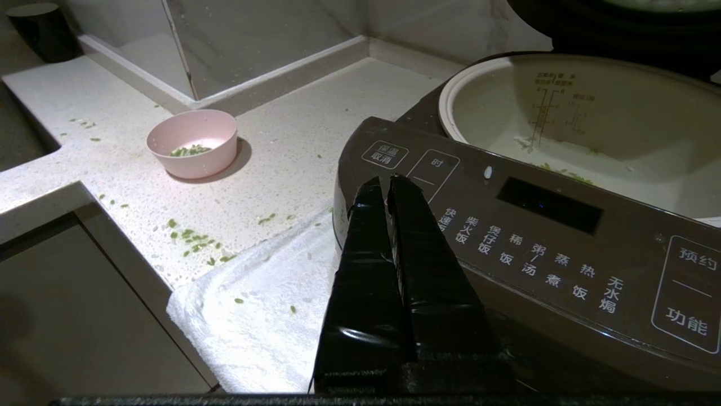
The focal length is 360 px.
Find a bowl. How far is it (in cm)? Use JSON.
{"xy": [201, 127], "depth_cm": 54.5}
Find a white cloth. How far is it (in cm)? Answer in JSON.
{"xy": [254, 339], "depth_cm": 32.1}
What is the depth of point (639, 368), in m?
0.122
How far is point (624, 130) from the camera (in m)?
0.362
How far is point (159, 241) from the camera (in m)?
0.415
